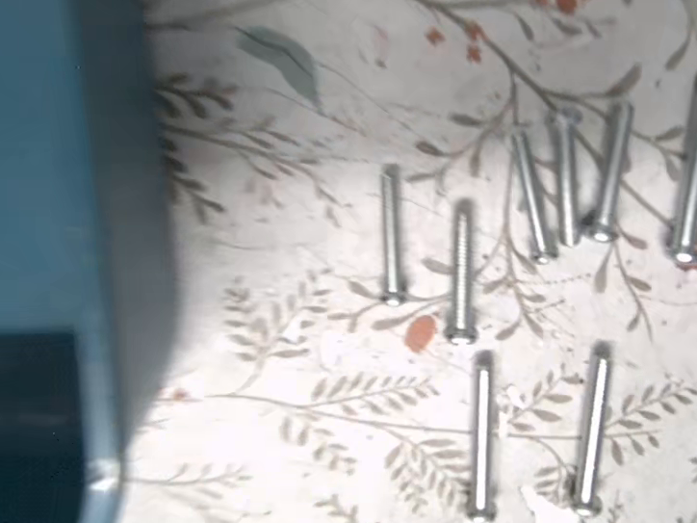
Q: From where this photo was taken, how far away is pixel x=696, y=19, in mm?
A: It's 153 millimetres away.
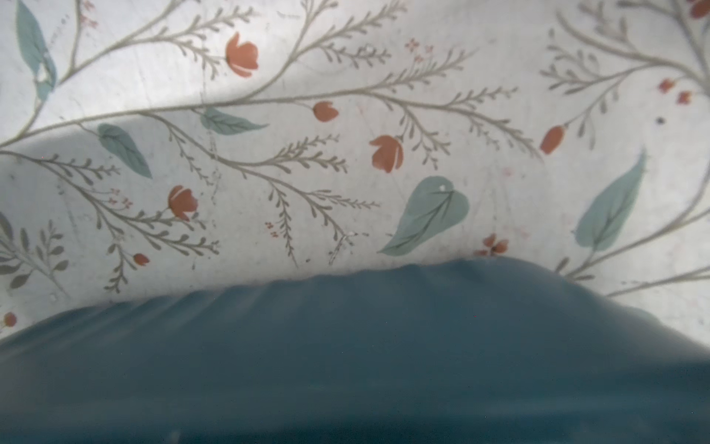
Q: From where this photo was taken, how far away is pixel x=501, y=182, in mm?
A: It's 85 millimetres away.
